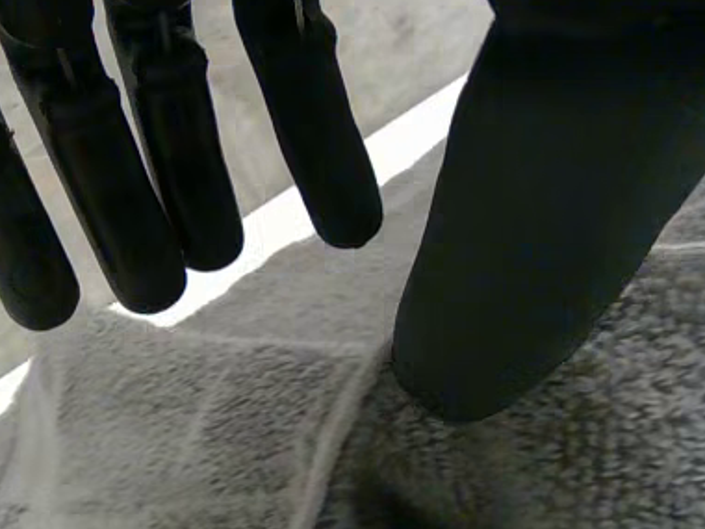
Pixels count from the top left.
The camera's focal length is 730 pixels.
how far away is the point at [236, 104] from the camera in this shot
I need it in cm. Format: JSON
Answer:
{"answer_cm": 67.1}
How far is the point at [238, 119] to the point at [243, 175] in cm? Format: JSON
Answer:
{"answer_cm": 5.0}
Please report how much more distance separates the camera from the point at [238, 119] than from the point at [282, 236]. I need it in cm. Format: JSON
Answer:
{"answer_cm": 11.3}
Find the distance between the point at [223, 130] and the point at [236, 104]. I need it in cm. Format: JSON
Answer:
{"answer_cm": 2.7}
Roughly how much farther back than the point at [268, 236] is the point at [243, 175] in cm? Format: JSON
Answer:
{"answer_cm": 9.8}
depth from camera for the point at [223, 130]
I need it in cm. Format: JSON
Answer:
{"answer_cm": 66.6}
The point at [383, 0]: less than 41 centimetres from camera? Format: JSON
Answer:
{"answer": false}
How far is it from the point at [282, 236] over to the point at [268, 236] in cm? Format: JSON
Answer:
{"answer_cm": 2.4}
